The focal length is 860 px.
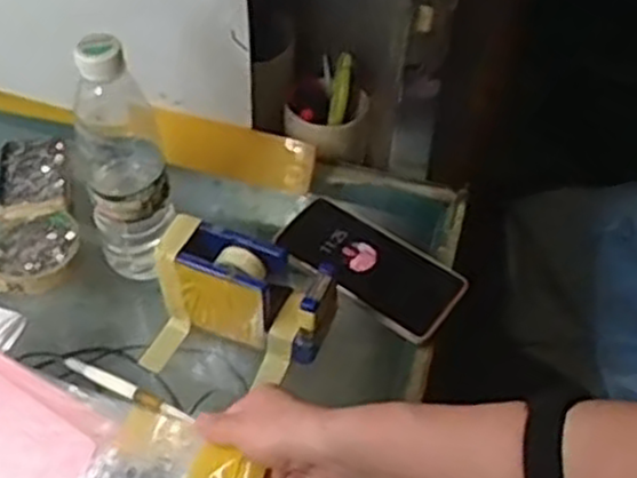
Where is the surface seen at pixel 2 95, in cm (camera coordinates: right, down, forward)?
(-32.7, -15.0, 90.0)

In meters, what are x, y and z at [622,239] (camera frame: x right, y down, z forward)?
(0.405, 0.000, 1.135)

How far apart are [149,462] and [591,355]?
0.608 meters

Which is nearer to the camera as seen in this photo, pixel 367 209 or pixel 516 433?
pixel 516 433

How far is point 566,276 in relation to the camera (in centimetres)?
109.0

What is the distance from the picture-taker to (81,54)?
584 millimetres

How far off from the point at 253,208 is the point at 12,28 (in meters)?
0.323

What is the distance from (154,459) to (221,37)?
1.176 ft

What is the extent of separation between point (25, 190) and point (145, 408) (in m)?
0.281

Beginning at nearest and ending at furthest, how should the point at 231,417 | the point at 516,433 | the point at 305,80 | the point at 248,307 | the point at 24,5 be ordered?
the point at 516,433 → the point at 231,417 → the point at 248,307 → the point at 24,5 → the point at 305,80

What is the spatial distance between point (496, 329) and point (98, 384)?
542 millimetres

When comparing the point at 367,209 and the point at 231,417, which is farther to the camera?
the point at 367,209

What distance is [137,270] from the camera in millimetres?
735

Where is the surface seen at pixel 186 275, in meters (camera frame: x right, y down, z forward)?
(-0.100, 0.027, 0.663)

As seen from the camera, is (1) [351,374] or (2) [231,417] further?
(1) [351,374]

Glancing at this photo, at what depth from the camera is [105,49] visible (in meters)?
0.593

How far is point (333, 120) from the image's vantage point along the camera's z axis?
84.7 centimetres

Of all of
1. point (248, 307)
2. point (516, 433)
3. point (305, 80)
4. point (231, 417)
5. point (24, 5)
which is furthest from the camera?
point (305, 80)

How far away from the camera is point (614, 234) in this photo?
114.2 cm

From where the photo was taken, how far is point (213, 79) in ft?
2.609

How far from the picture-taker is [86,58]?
0.586 metres

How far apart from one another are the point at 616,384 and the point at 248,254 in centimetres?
54.7

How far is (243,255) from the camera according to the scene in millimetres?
663
